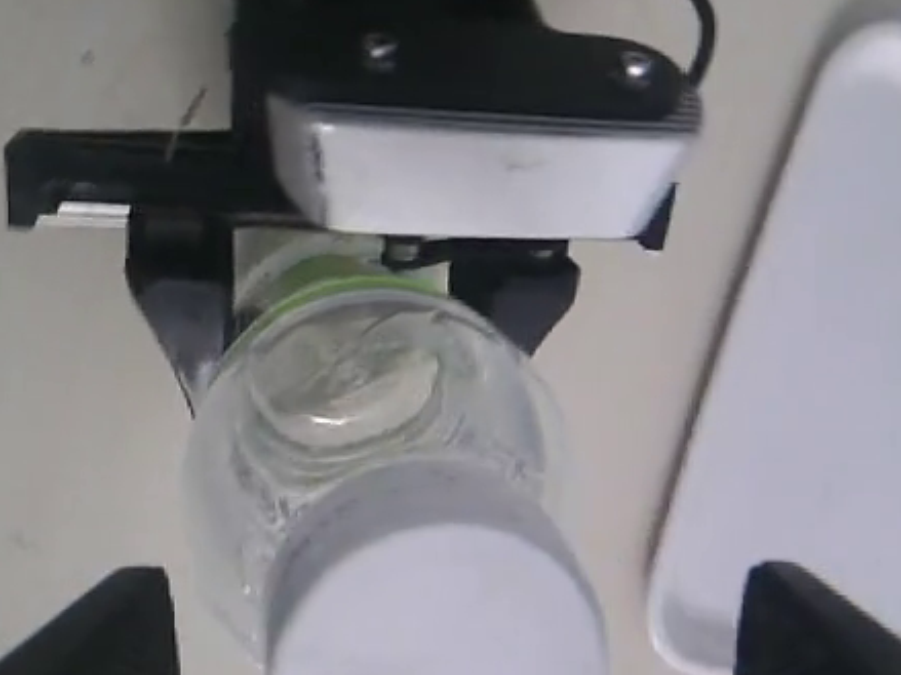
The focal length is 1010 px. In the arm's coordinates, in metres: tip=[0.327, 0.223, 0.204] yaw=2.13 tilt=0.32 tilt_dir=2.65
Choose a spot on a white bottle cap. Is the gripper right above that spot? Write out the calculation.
White bottle cap: pixel (438, 659)
Going straight down, the gripper lands at: (460, 635)
Offset right in the image ≈ -0.002 m
Offset up in the image ≈ -0.003 m
Image right, in the arm's axes = (cos(yaw), sin(yaw)) = (cos(2.13), sin(2.13)) = (-0.531, 0.848)
Image up, in the arm's axes = (-sin(yaw), cos(yaw)) = (-0.848, -0.531)
Move = offset right × image right + offset up × image up = -0.002 × (-0.531, 0.848) + (-0.003) × (-0.848, -0.531) = (0.004, 0.000) m
New position = tip + move = (0.327, 0.223) + (0.004, 0.000) = (0.331, 0.223) m
Length of the move = √(0.004² + 0.000²) = 0.004 m
Lined up (within 0.02 m)? 0.004 < 0.02, so yes
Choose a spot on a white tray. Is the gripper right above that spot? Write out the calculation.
White tray: pixel (897, 429)
Going straight down, the gripper lands at: (460, 635)
Offset right in the image ≈ 0.274 m
Offset up in the image ≈ -0.055 m (measured parallel to the ground, though from here the point appears above the landing spot)
Image right, in the arm's axes = (cos(yaw), sin(yaw)) = (cos(2.13), sin(2.13)) = (-0.531, 0.848)
Image up, in the arm's axes = (-sin(yaw), cos(yaw)) = (-0.848, -0.531)
Move = offset right × image right + offset up × image up = 0.274 × (-0.531, 0.848) + (-0.055) × (-0.848, -0.531) = (-0.099, 0.262) m
New position = tip + move = (0.327, 0.223) + (-0.099, 0.262) = (0.228, 0.485) m
Length of the move = √((-0.099)² + 0.262²) = 0.280 m
Lined up (within 0.02 m)? 0.280 ≥ 0.02, so no
